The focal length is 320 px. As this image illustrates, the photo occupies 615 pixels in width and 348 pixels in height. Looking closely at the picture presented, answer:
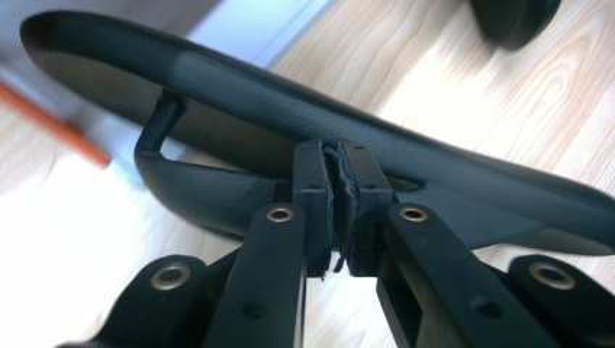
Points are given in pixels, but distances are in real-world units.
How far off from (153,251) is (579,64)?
1.161ft

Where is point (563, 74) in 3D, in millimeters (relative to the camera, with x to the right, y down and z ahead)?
(207, -80, 251)

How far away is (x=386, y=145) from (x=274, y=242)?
0.07m

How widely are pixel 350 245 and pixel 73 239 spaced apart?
197mm

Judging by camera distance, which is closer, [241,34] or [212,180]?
[212,180]

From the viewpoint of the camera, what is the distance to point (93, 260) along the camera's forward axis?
198mm

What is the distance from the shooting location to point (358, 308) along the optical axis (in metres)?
0.20

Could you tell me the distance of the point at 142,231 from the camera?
20.4 cm

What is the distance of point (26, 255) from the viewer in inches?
7.71

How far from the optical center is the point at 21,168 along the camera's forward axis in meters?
0.21

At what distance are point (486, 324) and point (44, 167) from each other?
26.0cm

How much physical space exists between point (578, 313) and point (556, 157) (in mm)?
234

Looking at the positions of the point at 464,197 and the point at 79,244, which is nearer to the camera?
the point at 464,197

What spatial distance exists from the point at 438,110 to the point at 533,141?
7.5 cm

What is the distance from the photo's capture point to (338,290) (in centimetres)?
20.4

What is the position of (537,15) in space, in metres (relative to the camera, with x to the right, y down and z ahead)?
(0.146, -0.100, 0.197)

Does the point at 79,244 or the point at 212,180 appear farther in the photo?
the point at 79,244

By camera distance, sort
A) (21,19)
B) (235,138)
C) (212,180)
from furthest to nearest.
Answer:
1. (21,19)
2. (235,138)
3. (212,180)

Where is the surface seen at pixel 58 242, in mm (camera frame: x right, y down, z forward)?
(-158, 44, 199)

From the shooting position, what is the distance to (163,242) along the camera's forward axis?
20.3 centimetres

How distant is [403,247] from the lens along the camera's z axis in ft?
0.22

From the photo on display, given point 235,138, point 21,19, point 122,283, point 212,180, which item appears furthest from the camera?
point 21,19

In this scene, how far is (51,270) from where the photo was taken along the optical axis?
0.640 ft
